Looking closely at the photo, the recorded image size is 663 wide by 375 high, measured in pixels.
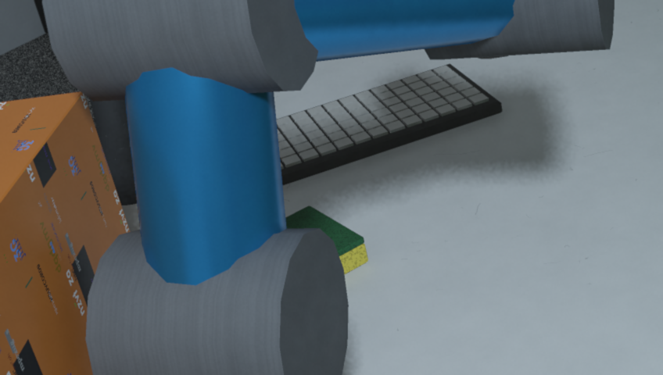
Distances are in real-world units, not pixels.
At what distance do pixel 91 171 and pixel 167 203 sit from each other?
92 millimetres

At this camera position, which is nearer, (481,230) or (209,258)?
(209,258)

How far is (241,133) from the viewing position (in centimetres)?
51.7

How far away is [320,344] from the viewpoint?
55.1 centimetres

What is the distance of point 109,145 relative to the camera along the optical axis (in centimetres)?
86.6

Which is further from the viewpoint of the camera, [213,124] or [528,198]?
[528,198]

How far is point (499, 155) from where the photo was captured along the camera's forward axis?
107.1cm

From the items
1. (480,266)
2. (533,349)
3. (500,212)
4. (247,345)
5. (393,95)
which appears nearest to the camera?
(247,345)

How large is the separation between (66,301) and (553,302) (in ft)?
1.410

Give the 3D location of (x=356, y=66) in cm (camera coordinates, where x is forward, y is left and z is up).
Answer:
(133.6, -3.1, 14.7)

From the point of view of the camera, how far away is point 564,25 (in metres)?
0.607

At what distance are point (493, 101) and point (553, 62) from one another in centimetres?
13.0

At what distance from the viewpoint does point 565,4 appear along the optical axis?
59.7cm

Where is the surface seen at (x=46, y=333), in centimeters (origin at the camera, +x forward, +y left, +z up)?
(52.5, 13.6, -7.0)

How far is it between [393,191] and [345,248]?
0.450 ft

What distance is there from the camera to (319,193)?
3.531ft

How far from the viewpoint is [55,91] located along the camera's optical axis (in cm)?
318.8
